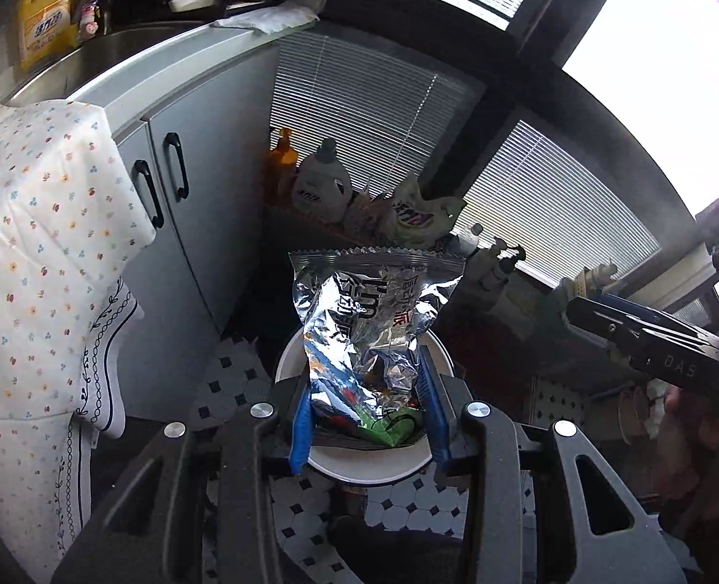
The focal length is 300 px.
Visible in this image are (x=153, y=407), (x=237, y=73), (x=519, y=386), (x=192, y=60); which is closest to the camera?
(x=192, y=60)

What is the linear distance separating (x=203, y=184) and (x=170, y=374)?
0.443 metres

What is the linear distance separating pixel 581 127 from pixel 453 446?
29.22 inches

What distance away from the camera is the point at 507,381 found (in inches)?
44.52

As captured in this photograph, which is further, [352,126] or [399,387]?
[352,126]

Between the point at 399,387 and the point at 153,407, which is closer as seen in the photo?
the point at 399,387

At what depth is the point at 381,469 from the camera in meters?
0.335

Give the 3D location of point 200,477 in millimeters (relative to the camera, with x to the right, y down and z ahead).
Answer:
(-43, 50, 60)

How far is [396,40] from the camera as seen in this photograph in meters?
0.459

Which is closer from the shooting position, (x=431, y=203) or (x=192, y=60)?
(x=192, y=60)

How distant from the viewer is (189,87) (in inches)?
10.59

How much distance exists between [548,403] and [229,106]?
5.303 ft

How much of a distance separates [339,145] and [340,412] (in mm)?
775

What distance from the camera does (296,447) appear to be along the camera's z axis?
0.071 meters

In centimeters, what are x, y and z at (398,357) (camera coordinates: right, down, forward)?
(1.4, 2.4, 10.4)

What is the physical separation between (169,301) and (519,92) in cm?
83.5

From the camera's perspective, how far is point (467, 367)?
1066 millimetres

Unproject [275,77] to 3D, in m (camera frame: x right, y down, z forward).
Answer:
(-0.170, -0.419, 0.457)

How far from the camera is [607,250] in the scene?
0.704 metres

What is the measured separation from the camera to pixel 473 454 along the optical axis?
0.208ft

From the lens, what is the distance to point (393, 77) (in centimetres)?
54.0

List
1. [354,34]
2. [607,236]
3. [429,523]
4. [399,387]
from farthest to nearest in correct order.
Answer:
[429,523] > [607,236] > [354,34] > [399,387]

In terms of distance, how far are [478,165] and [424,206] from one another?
179mm
